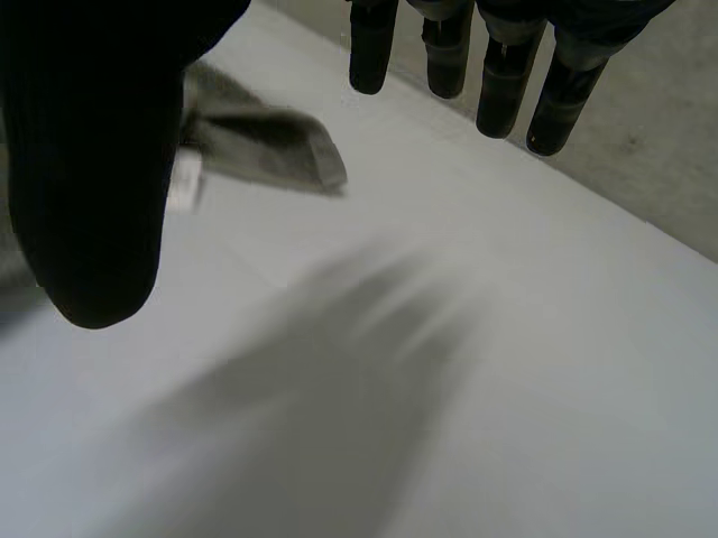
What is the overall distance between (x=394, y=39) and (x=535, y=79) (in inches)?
9.34

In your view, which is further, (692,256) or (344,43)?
(344,43)

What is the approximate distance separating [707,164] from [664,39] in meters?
0.16

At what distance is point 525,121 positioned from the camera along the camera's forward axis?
0.64 meters

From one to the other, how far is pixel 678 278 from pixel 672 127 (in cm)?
19.3

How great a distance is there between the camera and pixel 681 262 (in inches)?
20.70

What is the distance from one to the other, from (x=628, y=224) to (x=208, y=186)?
0.52 m

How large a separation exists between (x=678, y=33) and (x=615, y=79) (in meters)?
0.07

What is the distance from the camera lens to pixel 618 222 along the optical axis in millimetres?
562

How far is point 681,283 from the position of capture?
1.617ft

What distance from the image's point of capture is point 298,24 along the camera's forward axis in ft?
2.48

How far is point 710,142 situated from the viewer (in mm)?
525

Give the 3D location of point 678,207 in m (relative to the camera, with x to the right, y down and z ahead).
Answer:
(0.416, -0.074, 0.564)

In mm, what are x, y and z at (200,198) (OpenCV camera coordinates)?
(-149, -64, 425)

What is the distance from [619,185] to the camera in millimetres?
593

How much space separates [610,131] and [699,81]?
101mm

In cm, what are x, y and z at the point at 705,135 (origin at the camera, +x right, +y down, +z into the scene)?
(42.0, -15.7, 52.5)

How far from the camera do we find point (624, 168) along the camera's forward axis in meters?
0.58

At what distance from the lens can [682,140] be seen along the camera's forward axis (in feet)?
1.77
